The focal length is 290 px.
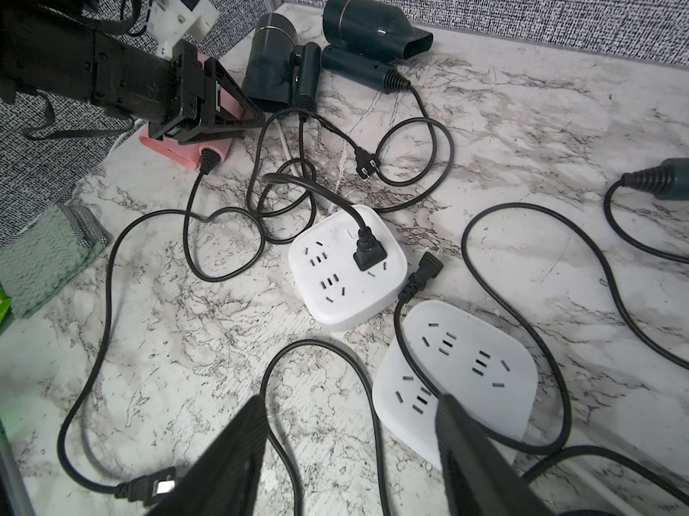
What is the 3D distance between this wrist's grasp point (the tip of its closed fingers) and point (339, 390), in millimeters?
163

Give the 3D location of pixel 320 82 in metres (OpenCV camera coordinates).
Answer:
(-0.037, -0.258, 0.448)

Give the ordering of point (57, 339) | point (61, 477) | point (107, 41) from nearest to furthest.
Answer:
point (107, 41) < point (61, 477) < point (57, 339)

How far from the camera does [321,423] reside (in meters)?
0.24

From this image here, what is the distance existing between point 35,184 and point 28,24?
0.42m

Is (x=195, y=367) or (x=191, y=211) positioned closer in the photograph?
(x=195, y=367)

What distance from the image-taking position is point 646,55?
1.080 ft

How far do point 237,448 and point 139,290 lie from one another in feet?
1.12

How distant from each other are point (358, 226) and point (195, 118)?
0.18m

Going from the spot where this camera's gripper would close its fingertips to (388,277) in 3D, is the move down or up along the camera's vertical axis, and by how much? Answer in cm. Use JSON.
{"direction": "up", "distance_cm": 3.3}

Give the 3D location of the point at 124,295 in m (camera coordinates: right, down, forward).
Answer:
(-0.256, 0.040, 0.346)

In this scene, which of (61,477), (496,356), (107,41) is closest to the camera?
(496,356)

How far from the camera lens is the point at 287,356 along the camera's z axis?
271mm

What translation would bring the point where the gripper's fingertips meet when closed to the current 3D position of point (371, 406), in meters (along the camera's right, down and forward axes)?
(0.018, 0.063, 0.140)

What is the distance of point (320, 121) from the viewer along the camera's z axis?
392mm

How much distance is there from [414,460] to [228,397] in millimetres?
166

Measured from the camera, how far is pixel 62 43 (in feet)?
0.69

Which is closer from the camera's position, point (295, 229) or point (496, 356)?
point (496, 356)

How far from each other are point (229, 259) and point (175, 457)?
0.584 feet

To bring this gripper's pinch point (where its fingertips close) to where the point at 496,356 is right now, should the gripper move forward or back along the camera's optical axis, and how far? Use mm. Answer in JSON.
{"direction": "forward", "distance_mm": 110}

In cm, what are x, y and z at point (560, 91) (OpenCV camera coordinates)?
(26.2, -18.8, 33.7)

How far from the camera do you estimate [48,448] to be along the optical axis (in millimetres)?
284

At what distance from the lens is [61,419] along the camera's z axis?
11.59 inches

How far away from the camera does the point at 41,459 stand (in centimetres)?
28.1

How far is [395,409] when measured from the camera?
0.678 ft

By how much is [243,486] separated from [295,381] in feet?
0.61

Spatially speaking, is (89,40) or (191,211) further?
(191,211)
